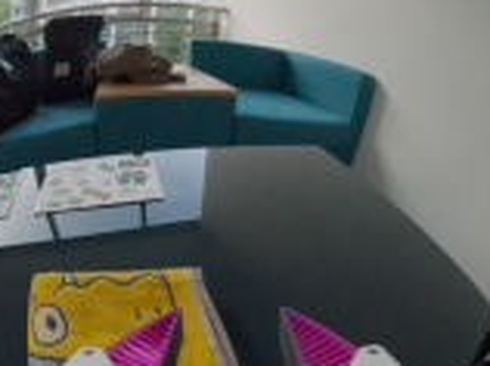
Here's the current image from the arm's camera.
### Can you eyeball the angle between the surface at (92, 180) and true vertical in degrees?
89

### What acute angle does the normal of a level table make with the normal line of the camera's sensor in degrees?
60

